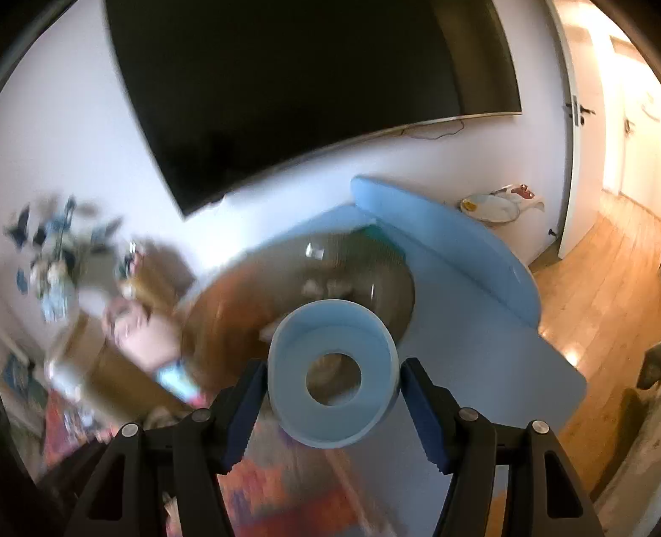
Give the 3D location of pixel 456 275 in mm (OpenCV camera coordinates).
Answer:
(174, 7, 332)

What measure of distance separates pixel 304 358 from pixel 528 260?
1.559 m

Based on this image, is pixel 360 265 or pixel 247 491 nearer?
pixel 247 491

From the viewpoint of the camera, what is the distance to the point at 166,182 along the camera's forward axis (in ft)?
1.132

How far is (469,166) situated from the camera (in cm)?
69.6

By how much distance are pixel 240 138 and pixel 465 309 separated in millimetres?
409

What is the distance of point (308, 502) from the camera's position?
15.8 cm

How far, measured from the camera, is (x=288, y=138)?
1.301 ft

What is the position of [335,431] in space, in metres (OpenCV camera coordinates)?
(0.002, 0.075, 0.103)

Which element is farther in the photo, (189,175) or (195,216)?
(195,216)

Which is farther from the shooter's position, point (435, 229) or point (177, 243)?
point (177, 243)

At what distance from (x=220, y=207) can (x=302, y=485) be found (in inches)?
19.67

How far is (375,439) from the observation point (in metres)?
0.198

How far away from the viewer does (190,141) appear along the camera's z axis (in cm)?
33.4

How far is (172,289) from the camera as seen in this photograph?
0.494 m

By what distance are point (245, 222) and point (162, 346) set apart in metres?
0.337

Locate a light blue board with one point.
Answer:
(455,249)

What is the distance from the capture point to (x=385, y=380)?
116 mm
